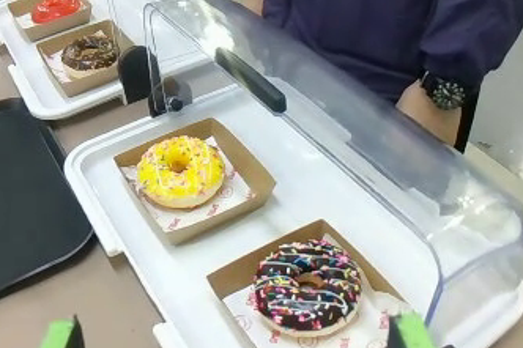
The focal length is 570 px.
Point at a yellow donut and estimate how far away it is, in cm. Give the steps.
Position in the image: (178, 169)
Edges: (137, 172), (224, 172)
Apparent span = 224 - 137 = 87 px
Physical span ≈ 8.8 cm
Distance = focal length * physical span / apparent span = 570 * 8.8 / 87 = 57.7 cm
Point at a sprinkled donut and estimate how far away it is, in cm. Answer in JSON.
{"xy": [309, 290], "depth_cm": 45.1}
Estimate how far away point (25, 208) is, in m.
0.623
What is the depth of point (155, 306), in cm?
50.6
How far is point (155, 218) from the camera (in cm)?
56.1
